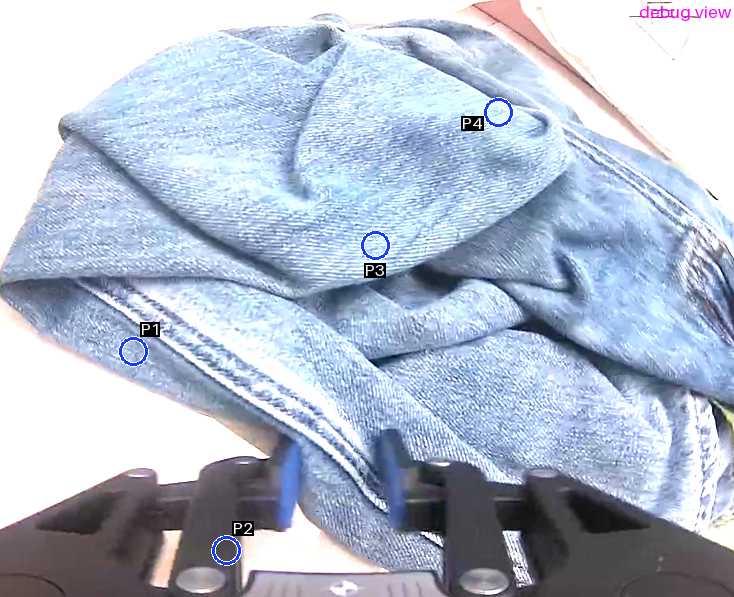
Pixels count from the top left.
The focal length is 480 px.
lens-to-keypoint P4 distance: 15.4 centimetres
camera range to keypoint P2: 6.4 centimetres
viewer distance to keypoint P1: 13.3 centimetres
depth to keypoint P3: 13.4 centimetres
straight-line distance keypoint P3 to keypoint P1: 7.9 centimetres
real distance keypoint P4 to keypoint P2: 15.1 centimetres
